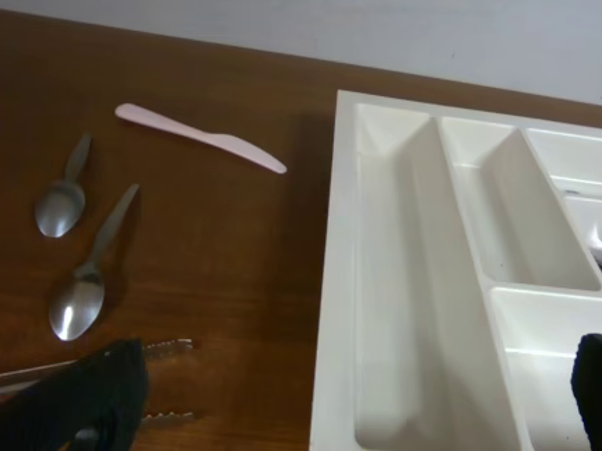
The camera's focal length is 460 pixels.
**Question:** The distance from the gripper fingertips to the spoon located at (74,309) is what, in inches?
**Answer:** about 8.8 in

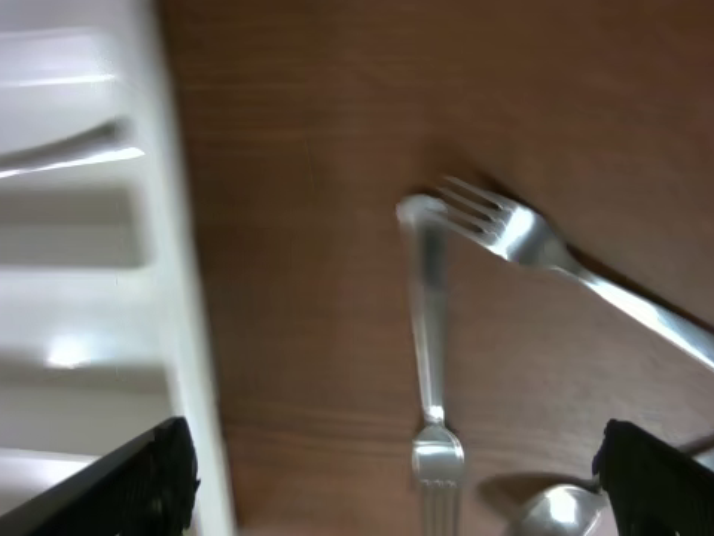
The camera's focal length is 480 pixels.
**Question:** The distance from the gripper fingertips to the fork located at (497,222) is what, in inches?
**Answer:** about 6.1 in

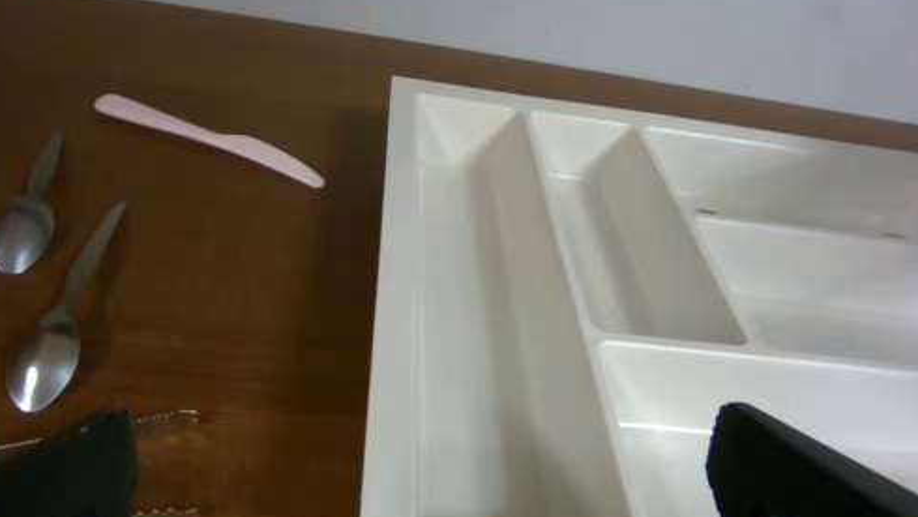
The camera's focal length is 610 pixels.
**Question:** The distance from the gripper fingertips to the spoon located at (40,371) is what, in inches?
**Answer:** about 8.8 in

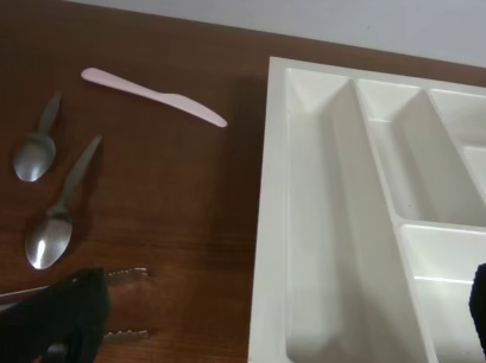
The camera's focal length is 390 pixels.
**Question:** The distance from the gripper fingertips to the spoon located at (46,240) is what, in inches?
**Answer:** about 8.9 in

